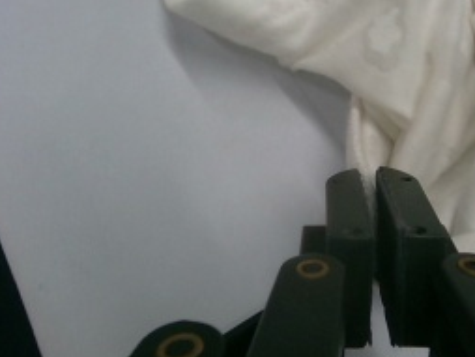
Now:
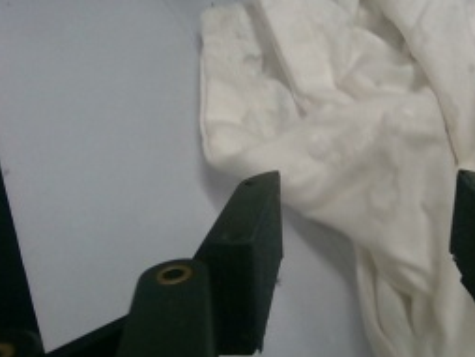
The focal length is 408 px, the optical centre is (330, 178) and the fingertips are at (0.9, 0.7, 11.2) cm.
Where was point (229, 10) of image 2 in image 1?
out of view
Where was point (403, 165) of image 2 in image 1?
out of view
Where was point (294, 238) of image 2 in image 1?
[277, 96]
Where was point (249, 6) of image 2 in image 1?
out of view
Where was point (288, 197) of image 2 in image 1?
[271, 44]
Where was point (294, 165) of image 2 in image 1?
[276, 2]
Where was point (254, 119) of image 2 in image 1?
out of view
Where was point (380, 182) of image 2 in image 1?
[381, 18]
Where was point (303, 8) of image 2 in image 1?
out of view
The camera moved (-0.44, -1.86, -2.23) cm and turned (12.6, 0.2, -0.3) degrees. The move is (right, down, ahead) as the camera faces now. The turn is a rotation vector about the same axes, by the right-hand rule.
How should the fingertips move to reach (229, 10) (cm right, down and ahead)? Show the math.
Same point in image 1: out of view, so can't triangulate
Depth by eye ≈ 23.6 cm
Right of the camera = (x − centre x) × depth ÷ focal length = (229 − 330) × 23.6 ÷ 408 = -5.8 cm
Down from the camera = (y − centre y) × depth ÷ focal length = (10 − 178) × 23.6 ÷ 408 = -9.7 cm
From the fingertips = (right, down, depth) − fingertips = (-5.8, -9.7, 23.6) − (0.9, 0.7, 11.2) = (-6.7, -10.4, 12.4) cm
Between the fingers? no
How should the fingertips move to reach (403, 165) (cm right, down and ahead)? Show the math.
Same point in image 1: out of view, so can't triangulate
Depth by eye ≈ 15.1 cm
Right of the camera = (x − centre x) × depth ÷ focal length = (403 − 330) × 15.1 ÷ 408 = 2.7 cm
Down from the camera = (y − centre y) × depth ÷ focal length = (165 − 178) × 15.1 ÷ 408 = -0.5 cm
From the fingertips = (right, down, depth) − fingertips = (2.7, -0.5, 15.1) − (0.9, 0.7, 11.2) = (1.8, -1.2, 3.9) cm
Between the fingers? no
